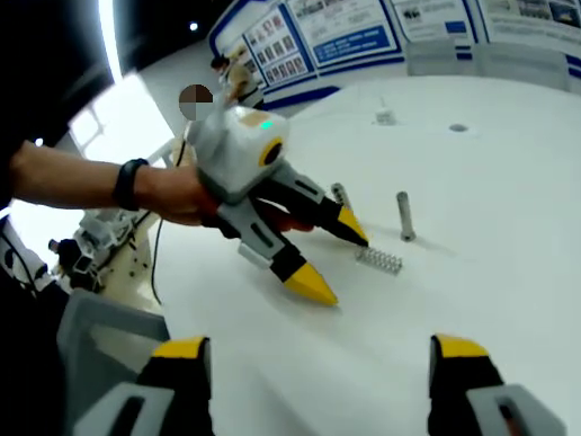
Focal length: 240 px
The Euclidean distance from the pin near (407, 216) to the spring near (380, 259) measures 0.05 meters.
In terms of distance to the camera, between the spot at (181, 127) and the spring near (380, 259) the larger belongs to the spot at (181, 127).
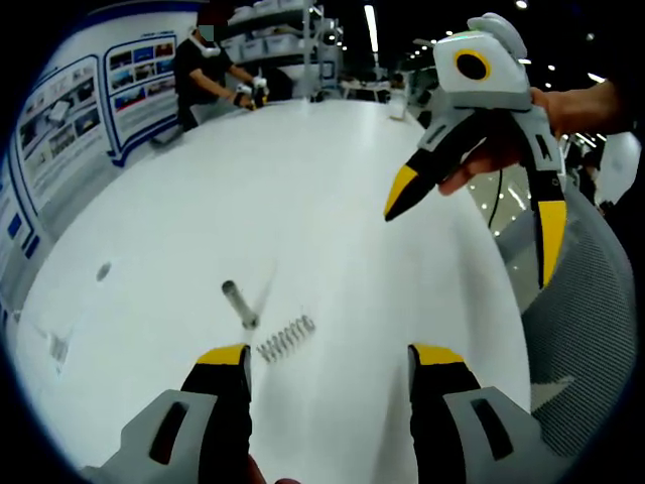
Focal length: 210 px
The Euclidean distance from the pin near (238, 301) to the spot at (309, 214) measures 0.17 meters.
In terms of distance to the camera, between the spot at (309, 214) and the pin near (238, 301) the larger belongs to the spot at (309, 214).
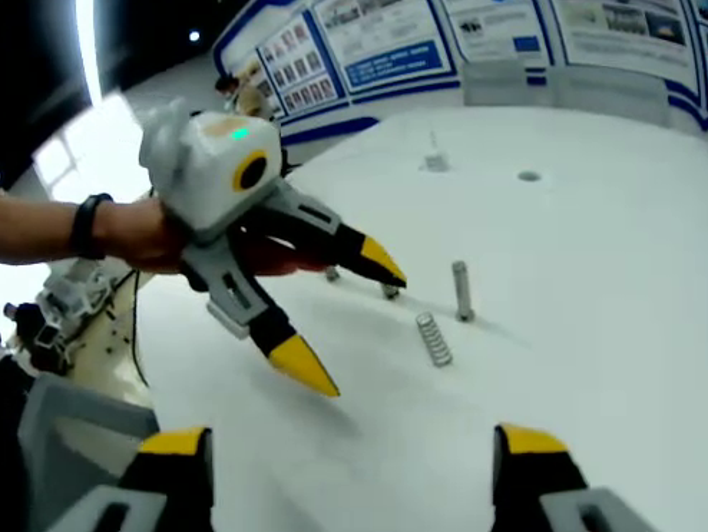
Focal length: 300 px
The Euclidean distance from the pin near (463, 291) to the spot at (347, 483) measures 0.17 meters.
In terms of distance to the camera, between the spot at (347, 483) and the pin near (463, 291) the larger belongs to the pin near (463, 291).
